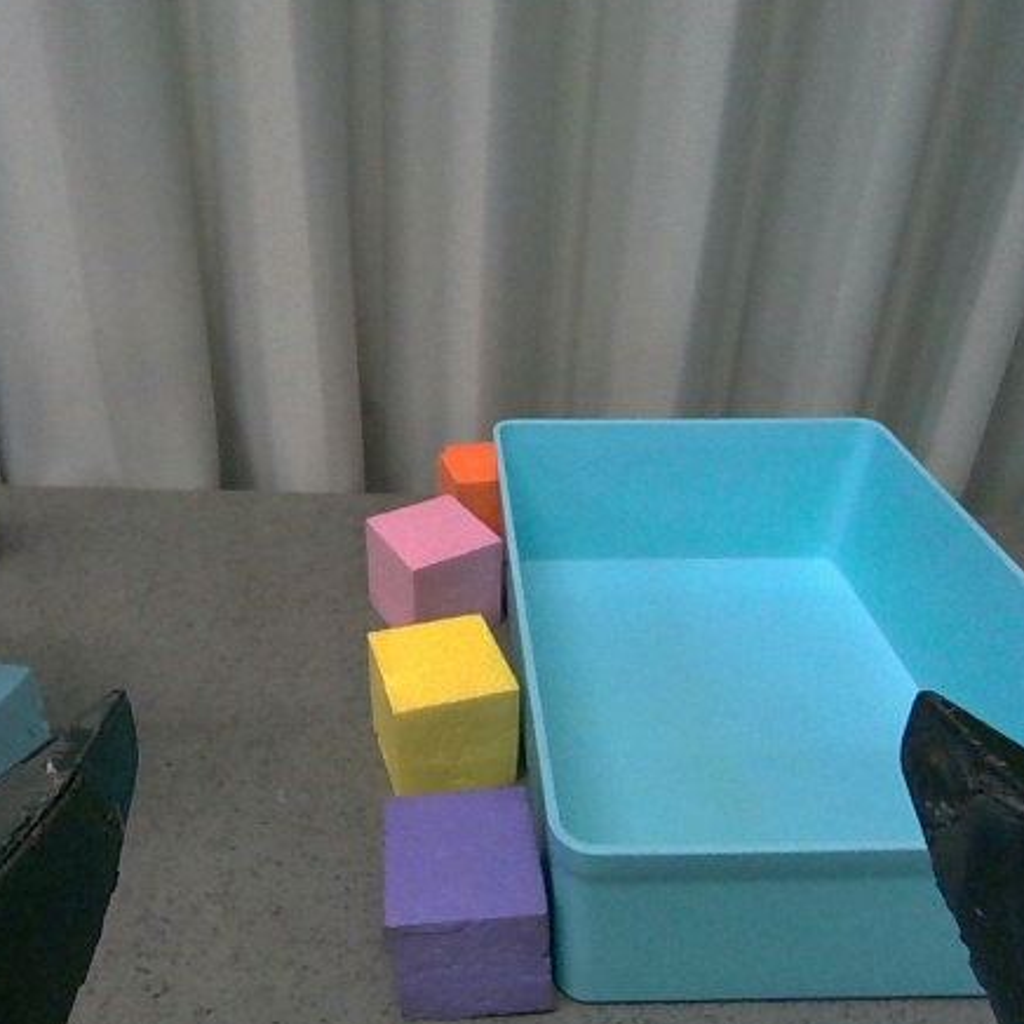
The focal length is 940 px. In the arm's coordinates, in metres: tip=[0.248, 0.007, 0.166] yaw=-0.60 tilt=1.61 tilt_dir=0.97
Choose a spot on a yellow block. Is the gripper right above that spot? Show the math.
Yellow block: pixel (447, 696)
Spot straight below the gripper: below the image
Offset right in the image ≈ -0.003 m
Offset up in the image ≈ 0.255 m
Image right, in the arm's axes = (cos(yaw), sin(yaw)) = (cos(-0.60), sin(-0.60)) = (0.825, -0.565)
Image up, in the arm's axes = (-sin(yaw), cos(yaw)) = (0.565, 0.825)
Move = offset right * image right + offset up * image up = -0.003 * (0.825, -0.565) + 0.255 * (0.565, 0.825) = (0.142, 0.212) m
New position = tip + move = (0.248, 0.007) + (0.142, 0.212) = (0.390, 0.219) m
Distance to move = sqrt(0.142^2 + 0.212^2) = 0.255 m
Lined up (within 0.02 m)? 0.255 >= 0.02, so no
